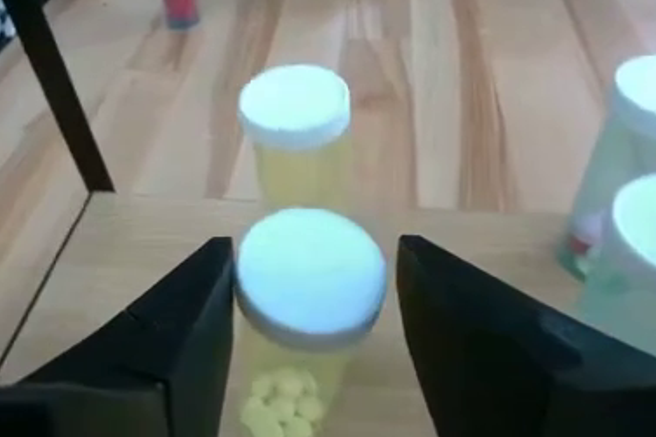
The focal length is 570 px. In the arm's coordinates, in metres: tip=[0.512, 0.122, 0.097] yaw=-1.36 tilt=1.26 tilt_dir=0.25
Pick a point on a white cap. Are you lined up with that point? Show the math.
White cap: at (310, 267)
Spot straight below the gripper: (327, 265)
Gap right in the picture ~ -0.003 m
Gap up in the picture ~ -0.004 m
Picture right, in the arm's axes = (cos(yaw), sin(yaw)) = (cos(-1.36), sin(-1.36)) = (0.209, -0.978)
Picture up, in the arm's axes = (-sin(yaw), cos(yaw)) = (0.978, 0.209)
Move = gap right * picture right + gap up * picture up = -0.003 * (0.209, -0.978) + (-0.004) * (0.978, 0.209) = (-0.005, 0.002) m
Goal = tip + move = (0.512, 0.122) + (-0.005, 0.002) = (0.507, 0.124) m
Length of the move = sqrt((-0.005)**2 + 0.002**2) = 0.005 m
Lined up (within 0.02 m)? 0.005 < 0.02, so yes
